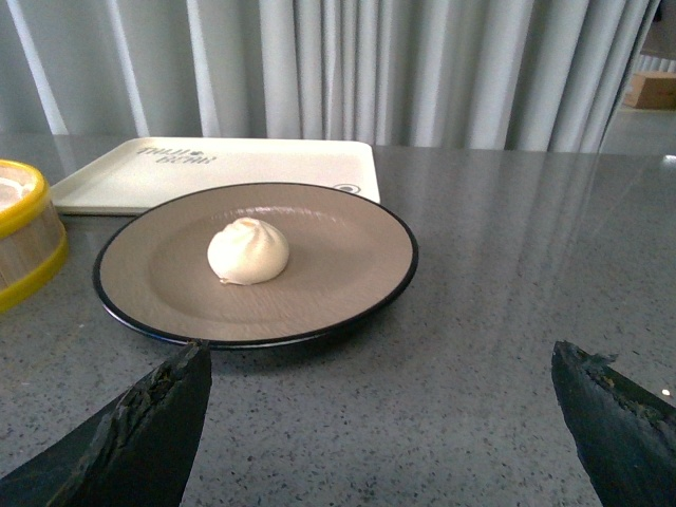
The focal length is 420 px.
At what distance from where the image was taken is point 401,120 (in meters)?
0.71

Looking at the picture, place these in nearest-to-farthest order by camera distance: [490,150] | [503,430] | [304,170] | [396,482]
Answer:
[396,482], [503,430], [304,170], [490,150]

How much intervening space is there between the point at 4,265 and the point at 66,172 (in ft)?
1.09

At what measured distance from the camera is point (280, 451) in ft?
0.69

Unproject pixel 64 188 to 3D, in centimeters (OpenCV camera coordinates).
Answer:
(-32.5, -8.3, 49.5)

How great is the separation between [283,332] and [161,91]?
2.034ft

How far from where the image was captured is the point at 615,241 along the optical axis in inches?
16.59

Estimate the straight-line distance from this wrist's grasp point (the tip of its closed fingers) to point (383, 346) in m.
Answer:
0.18

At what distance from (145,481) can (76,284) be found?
1.059ft

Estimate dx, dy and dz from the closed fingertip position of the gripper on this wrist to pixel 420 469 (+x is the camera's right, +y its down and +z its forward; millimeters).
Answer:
(32, 80, 103)

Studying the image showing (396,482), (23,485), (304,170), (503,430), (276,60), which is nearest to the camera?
(23,485)

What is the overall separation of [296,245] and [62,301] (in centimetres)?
18.4

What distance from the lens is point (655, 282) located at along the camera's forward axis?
356 millimetres

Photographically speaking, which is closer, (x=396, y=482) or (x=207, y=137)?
(x=396, y=482)

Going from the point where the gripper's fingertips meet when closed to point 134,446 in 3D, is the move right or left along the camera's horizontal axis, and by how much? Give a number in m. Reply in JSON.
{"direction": "left", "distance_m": 0.041}

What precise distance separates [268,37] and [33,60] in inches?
15.04

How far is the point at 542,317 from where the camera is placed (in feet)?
1.02

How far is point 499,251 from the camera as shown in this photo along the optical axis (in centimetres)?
39.9

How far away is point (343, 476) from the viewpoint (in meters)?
0.20

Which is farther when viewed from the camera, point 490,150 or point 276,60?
point 490,150

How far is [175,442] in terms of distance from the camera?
0.268 ft

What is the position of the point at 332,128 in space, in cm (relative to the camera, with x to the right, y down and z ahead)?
(-1.0, -21.4, 69.1)

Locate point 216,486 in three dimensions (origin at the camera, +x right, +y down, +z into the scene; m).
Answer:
(-0.057, 0.106, 0.195)

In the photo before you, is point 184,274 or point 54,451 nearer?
point 54,451

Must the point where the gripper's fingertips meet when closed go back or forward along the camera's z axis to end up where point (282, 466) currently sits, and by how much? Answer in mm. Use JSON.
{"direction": "forward", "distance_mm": 104}

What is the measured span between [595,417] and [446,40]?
2.129 ft

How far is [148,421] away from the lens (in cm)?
7.2
